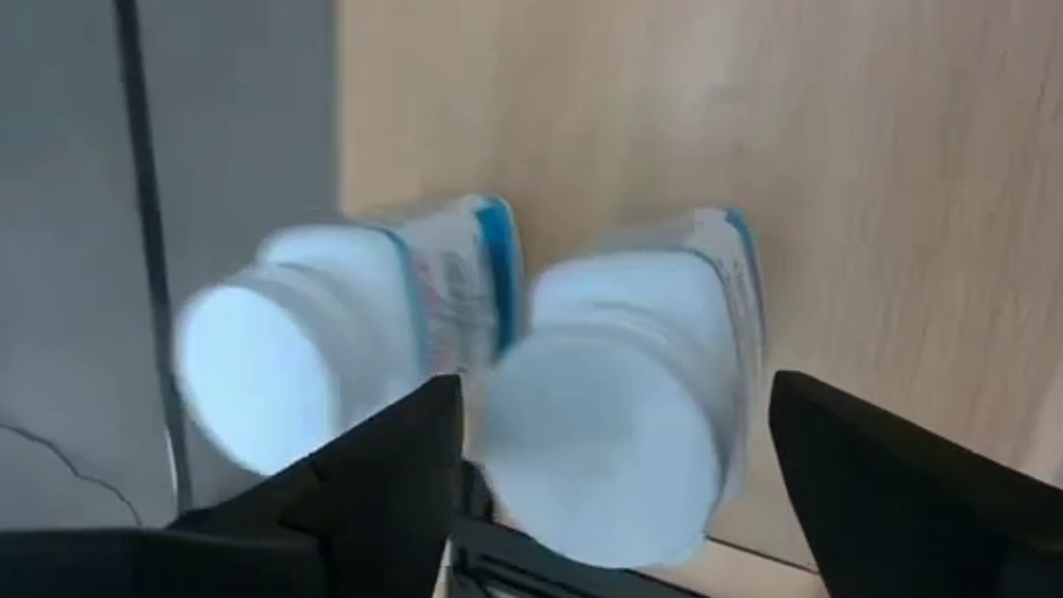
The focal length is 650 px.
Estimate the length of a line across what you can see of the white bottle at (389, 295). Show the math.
Physical size ≈ 8.6 cm
Endpoints: (185, 398), (514, 232)
Size in pixels = √((514 - 185)² + (398 - 232)²) = 369 px
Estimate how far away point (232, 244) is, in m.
1.237
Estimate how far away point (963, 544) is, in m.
0.062
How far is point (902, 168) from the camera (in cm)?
14.7
